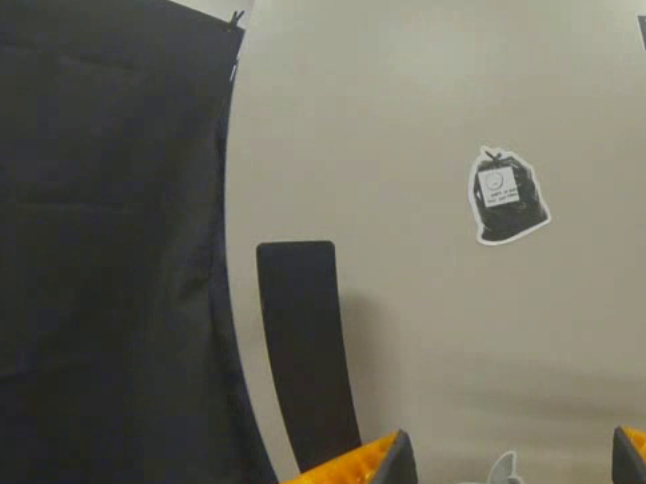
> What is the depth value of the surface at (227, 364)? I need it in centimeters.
108.9 centimeters
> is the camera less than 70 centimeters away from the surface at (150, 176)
no
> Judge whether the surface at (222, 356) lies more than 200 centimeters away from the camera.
no
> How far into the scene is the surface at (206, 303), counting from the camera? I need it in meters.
1.104 meters
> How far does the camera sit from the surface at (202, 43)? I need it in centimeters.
125.0 centimeters
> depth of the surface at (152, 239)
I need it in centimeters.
105.9 centimeters
